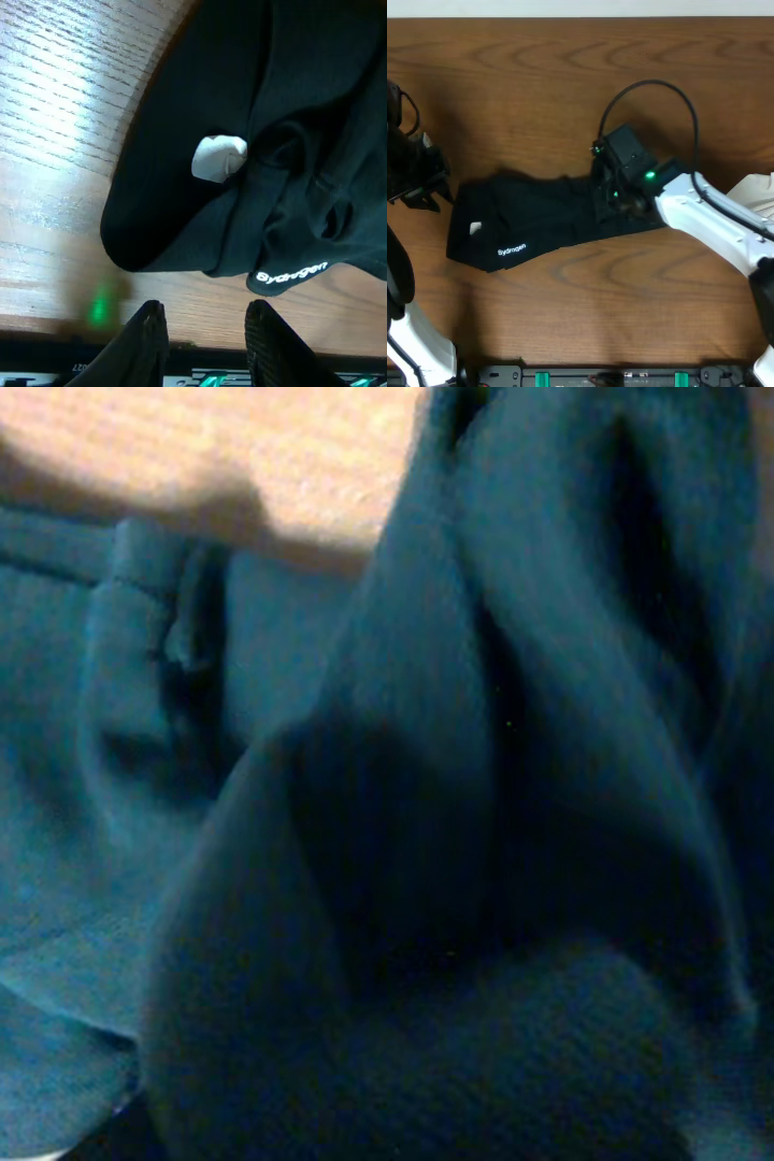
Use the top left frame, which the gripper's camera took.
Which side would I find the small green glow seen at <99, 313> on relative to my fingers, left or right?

Looks like left.

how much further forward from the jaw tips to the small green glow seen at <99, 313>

Approximately 14.8 centimeters.

